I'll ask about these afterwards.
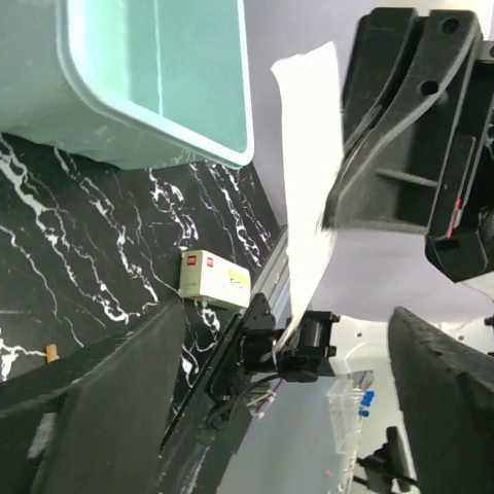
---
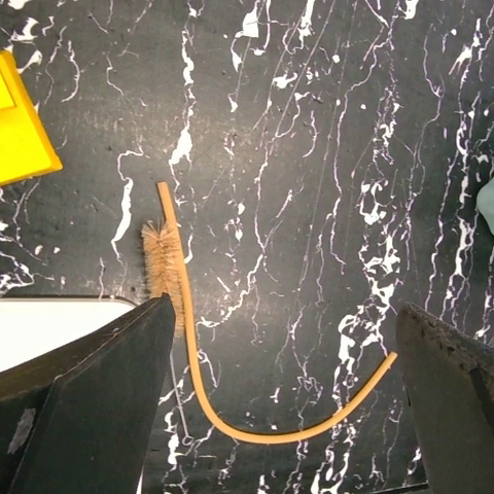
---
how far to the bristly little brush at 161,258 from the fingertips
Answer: 20.7 cm.
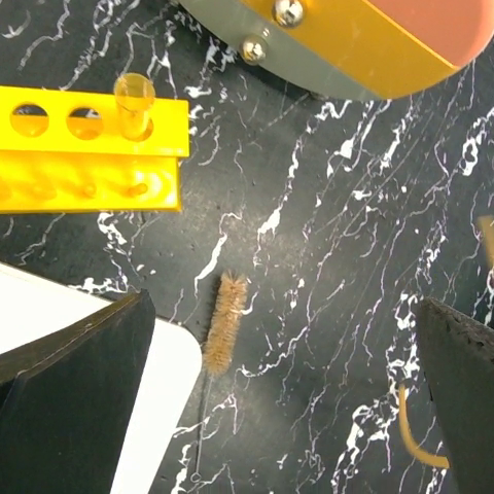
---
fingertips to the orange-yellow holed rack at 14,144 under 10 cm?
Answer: Nope.
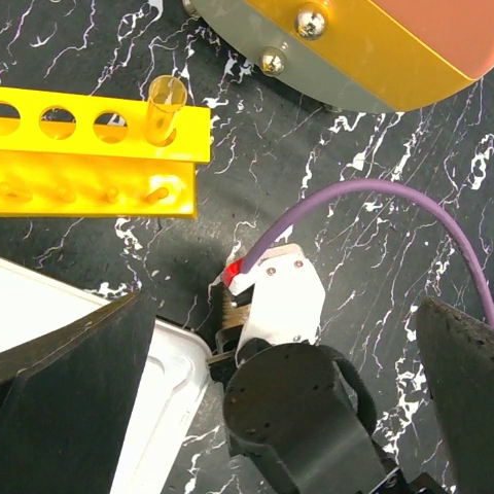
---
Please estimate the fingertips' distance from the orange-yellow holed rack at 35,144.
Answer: 22.0 cm.
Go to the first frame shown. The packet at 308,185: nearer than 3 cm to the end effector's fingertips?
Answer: Nope.
